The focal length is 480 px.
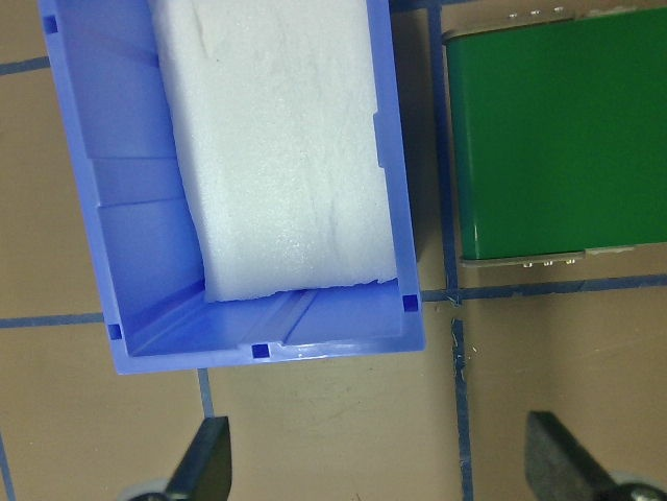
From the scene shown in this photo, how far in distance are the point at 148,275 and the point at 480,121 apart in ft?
0.831

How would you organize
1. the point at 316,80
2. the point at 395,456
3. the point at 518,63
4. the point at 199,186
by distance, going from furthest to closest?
1. the point at 395,456
2. the point at 199,186
3. the point at 316,80
4. the point at 518,63

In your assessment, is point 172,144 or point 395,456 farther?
point 395,456

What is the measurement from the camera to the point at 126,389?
18.86 inches

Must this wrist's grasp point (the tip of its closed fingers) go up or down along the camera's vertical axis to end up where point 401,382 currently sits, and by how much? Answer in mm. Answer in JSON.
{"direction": "down", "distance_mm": 60}

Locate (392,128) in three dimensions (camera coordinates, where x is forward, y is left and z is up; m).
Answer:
(0.267, -0.031, 0.068)

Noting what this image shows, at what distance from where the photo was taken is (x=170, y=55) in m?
0.384

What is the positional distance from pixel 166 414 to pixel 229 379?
79 mm

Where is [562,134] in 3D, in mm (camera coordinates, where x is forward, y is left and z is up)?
(317, -148, 77)

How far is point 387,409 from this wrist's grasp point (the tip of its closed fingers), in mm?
297

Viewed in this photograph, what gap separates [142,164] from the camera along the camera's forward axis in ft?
1.152

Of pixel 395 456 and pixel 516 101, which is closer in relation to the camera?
pixel 516 101

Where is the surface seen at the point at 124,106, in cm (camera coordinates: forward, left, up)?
(33.9, 14.9, 10.2)

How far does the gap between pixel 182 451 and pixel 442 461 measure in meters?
0.253

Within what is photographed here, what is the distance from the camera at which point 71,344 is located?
479 mm

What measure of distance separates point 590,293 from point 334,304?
215 millimetres

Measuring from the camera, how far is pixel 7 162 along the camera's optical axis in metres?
0.456

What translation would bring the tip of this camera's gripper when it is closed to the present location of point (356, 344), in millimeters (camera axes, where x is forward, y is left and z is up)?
(131, 0, 2)

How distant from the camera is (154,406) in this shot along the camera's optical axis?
47.7 cm

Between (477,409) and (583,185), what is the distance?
0.716ft

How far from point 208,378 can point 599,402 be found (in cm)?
35.2

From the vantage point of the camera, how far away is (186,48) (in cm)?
38.2

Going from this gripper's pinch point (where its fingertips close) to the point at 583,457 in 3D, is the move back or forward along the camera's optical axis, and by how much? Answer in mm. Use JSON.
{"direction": "back", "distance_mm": 44}

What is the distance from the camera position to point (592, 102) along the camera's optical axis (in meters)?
0.311

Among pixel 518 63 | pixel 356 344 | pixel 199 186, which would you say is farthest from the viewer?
pixel 199 186

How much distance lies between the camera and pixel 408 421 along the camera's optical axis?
0.442 m

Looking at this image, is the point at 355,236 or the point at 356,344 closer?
the point at 356,344
